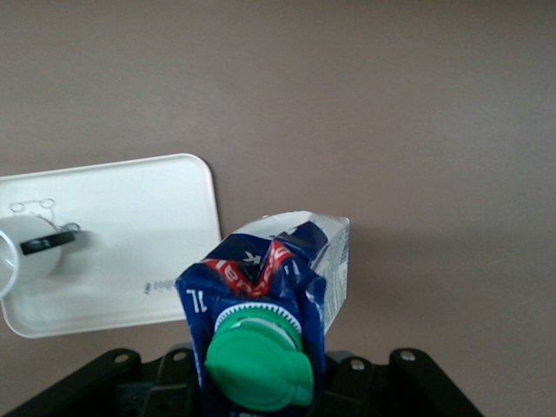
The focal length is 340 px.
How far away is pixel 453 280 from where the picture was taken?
46.5 centimetres

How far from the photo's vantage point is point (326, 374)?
0.110m

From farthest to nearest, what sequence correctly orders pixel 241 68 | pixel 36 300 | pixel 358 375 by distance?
pixel 36 300
pixel 241 68
pixel 358 375

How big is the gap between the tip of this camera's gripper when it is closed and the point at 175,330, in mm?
353

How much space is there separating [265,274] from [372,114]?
37.8 cm

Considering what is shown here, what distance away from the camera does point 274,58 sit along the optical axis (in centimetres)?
43.5

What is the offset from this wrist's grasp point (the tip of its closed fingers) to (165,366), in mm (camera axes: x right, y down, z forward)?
(-26, -10, -58)

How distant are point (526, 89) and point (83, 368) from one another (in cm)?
55.4

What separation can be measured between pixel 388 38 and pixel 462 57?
0.330 ft

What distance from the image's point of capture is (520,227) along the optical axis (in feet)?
1.502

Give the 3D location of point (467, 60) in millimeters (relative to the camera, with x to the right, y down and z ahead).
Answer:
(246, -196, 436)

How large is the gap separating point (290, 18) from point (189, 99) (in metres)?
0.167

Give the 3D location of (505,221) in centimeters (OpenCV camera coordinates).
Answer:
(30.8, 1.5, 45.7)

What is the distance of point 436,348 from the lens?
1.555 feet

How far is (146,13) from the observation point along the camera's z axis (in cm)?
43.0

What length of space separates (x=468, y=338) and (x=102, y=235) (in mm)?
532

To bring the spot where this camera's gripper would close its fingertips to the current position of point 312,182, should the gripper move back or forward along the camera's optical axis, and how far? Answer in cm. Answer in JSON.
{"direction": "forward", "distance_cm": 28.7}

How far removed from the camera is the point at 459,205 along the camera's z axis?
0.455 m

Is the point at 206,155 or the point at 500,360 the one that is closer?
the point at 206,155

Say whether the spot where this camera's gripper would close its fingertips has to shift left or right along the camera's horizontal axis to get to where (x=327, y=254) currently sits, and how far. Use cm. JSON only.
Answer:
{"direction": "right", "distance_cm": 3.3}

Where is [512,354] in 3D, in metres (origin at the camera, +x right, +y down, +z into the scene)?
(0.331, 0.206, 0.475)

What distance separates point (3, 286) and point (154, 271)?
18.1cm

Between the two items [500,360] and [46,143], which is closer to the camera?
[46,143]

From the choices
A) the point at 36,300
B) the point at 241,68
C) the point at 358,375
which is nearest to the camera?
the point at 358,375

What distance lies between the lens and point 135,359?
109mm

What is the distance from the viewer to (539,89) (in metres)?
0.440

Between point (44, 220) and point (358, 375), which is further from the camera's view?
point (44, 220)
